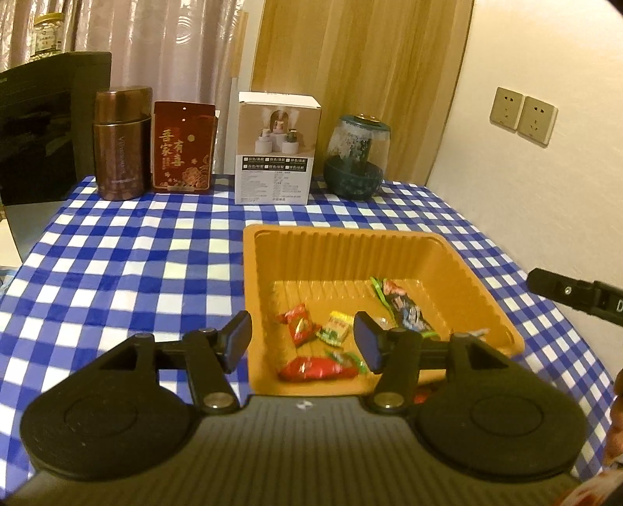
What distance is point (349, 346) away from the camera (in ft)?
0.931

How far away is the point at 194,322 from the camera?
0.274 meters

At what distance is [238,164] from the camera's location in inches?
17.97

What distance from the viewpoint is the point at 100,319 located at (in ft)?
0.791

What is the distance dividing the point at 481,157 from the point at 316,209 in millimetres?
422

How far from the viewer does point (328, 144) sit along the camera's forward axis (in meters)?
0.610

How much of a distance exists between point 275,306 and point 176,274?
0.126 m

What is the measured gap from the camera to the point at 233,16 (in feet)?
3.228

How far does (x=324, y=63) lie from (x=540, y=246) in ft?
1.865

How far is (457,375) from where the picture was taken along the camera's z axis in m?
0.065

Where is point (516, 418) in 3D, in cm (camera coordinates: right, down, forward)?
(4.7, 3.8, 4.3)

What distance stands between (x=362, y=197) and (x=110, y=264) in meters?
0.468

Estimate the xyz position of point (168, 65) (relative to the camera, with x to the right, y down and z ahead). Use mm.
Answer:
(-635, -843, 1054)

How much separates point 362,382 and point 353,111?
56.7cm

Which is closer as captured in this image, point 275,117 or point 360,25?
point 275,117

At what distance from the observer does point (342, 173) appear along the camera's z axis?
0.546m

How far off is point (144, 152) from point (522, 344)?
60.5 centimetres

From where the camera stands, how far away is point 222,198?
0.505 metres

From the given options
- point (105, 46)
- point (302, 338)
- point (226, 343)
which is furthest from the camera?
point (105, 46)

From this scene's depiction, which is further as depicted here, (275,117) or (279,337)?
(275,117)

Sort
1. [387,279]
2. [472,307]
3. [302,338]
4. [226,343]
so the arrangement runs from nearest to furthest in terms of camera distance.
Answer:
[226,343] → [302,338] → [472,307] → [387,279]

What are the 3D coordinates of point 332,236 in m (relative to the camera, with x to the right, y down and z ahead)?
(0.033, -0.011, 0.344)
